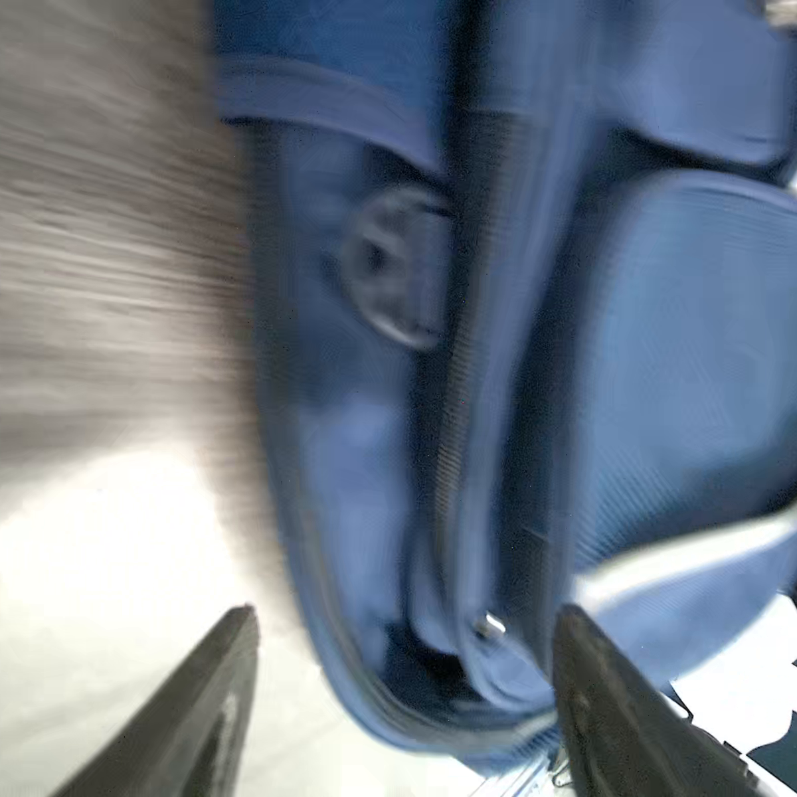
| fingertip plane to the bag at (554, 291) | 3.8 cm |
| L/R offset from the fingertips to the bag | right by 3.7 cm |
